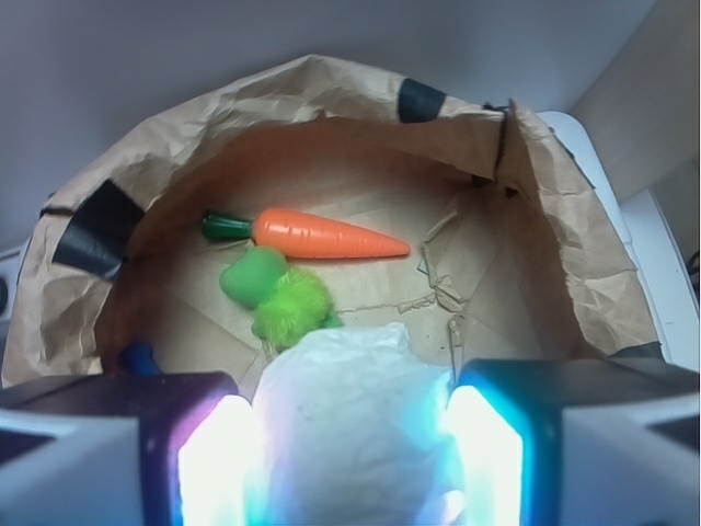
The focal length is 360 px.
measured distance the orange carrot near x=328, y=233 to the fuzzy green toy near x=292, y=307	6 centimetres
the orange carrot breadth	3 centimetres
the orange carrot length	10 centimetres
